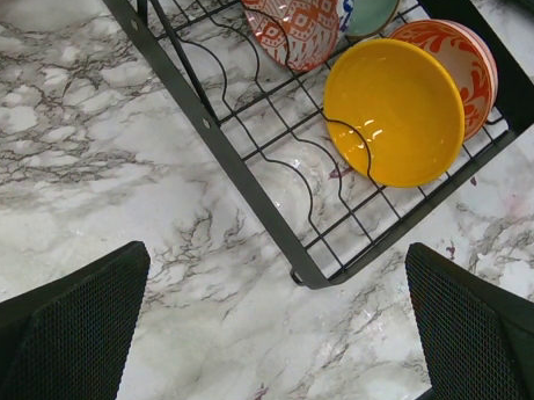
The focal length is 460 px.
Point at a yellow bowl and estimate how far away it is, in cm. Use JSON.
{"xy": [389, 91], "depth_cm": 37.2}
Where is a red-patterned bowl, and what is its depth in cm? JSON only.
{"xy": [459, 53], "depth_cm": 35.7}
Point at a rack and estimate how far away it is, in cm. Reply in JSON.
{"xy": [255, 111], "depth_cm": 41.5}
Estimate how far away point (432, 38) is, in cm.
36.5
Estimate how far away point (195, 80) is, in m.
0.33
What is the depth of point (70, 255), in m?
0.34
